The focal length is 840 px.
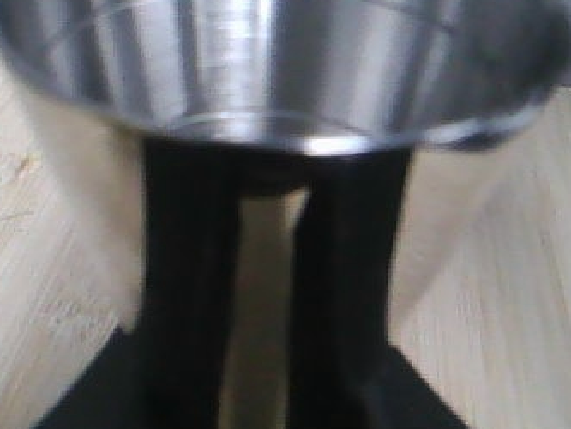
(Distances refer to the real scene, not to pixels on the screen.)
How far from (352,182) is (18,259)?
159 mm

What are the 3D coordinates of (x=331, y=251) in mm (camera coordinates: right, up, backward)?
(4, -3, -69)

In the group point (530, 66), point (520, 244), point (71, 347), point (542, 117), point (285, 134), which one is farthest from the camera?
point (542, 117)

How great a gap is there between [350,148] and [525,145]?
0.737 ft

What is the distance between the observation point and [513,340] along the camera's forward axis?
20.8 cm

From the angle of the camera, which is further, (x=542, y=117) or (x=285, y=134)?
(x=542, y=117)

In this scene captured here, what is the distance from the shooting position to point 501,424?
188 millimetres

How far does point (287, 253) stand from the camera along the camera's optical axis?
0.226 ft

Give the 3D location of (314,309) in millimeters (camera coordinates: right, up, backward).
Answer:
(3, -8, -76)

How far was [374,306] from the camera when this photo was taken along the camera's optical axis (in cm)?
7.8

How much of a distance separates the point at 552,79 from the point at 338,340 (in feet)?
0.141

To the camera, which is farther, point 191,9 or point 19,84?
point 191,9

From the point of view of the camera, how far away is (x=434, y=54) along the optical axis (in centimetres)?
11.7

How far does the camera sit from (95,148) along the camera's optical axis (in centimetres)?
6.7

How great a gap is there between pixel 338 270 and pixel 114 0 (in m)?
0.057

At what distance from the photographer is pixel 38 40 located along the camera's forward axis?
0.097 m

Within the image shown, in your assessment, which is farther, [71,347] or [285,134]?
[71,347]

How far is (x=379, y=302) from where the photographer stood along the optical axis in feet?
0.255

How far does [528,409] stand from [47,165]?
0.448ft

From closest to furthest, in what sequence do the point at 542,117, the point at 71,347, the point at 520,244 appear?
the point at 71,347, the point at 520,244, the point at 542,117

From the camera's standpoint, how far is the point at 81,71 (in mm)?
105

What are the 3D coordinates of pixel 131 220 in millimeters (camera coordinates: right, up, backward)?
(-13, -1, -71)

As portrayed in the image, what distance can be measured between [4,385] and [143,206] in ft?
0.404
